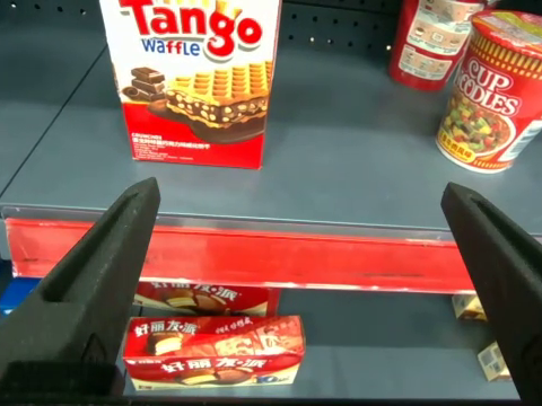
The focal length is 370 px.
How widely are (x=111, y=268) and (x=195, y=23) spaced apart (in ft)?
0.618

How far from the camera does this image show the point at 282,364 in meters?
0.562

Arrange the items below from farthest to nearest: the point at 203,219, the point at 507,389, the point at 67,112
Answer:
1. the point at 507,389
2. the point at 67,112
3. the point at 203,219

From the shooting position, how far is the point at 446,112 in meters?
0.330

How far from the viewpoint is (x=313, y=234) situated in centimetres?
26.2

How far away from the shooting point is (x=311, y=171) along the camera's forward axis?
0.302m

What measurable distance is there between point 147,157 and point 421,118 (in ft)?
0.913

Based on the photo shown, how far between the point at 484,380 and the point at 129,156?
74.2 centimetres

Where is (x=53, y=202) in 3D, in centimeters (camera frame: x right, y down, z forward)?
(-14.6, 0.0, 24.9)

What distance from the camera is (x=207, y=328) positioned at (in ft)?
1.800

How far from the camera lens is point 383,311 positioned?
0.738 m

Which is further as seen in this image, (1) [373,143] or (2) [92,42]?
(2) [92,42]

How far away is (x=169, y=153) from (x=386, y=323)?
603mm

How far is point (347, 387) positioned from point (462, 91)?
0.540 meters

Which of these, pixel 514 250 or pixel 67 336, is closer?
pixel 67 336

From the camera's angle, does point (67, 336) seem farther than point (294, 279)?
No

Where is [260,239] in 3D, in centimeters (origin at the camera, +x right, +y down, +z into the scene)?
(-0.7, 2.5, 25.5)

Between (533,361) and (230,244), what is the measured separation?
198 mm

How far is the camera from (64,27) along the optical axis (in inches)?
17.55

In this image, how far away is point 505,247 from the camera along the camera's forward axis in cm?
9.0

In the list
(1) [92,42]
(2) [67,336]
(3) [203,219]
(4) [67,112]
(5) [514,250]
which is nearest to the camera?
(2) [67,336]

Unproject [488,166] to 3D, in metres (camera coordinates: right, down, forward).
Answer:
(0.192, -0.032, 0.321)

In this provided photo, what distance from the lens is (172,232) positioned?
0.250m
